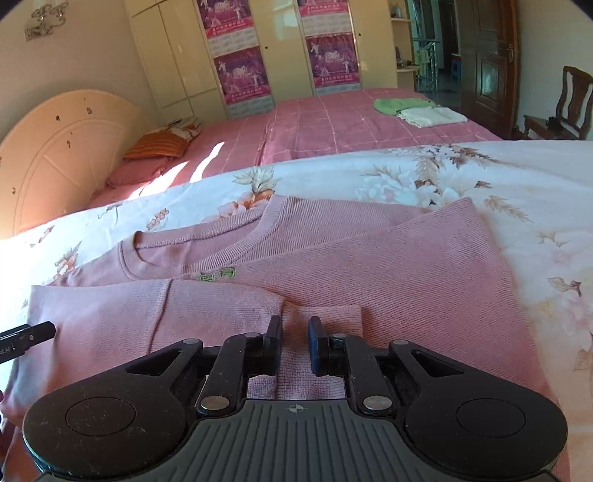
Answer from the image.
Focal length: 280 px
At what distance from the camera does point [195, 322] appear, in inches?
7.2 inches.

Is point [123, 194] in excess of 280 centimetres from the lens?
No.

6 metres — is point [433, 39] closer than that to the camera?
Yes.

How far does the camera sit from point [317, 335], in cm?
10.5 centimetres.

